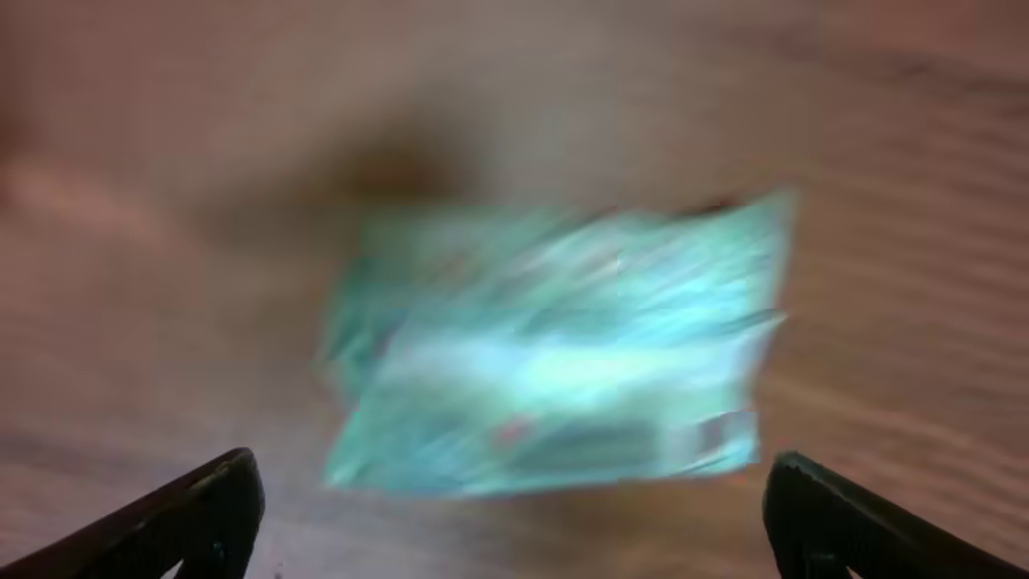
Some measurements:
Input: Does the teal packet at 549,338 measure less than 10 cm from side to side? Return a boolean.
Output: true
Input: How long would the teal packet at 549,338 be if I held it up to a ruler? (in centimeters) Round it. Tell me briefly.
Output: My estimate is 14 cm.
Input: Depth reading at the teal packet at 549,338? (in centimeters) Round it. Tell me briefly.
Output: Its depth is about 16 cm.
